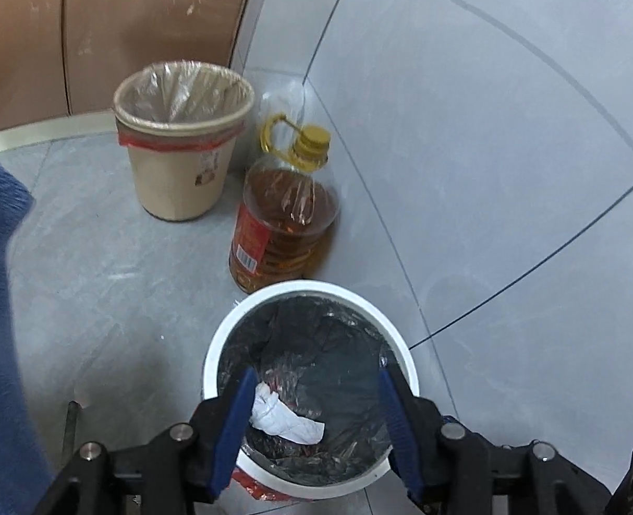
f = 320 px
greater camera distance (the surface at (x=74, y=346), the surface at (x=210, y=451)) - the surface at (x=74, y=346)
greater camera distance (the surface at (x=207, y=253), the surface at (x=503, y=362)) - the surface at (x=207, y=253)
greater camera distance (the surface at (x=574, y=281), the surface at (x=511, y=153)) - the surface at (x=511, y=153)
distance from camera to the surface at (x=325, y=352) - 47.7 centimeters
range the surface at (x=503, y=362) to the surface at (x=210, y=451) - 28.7 centimeters
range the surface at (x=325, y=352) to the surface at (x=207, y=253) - 34.8 centimeters
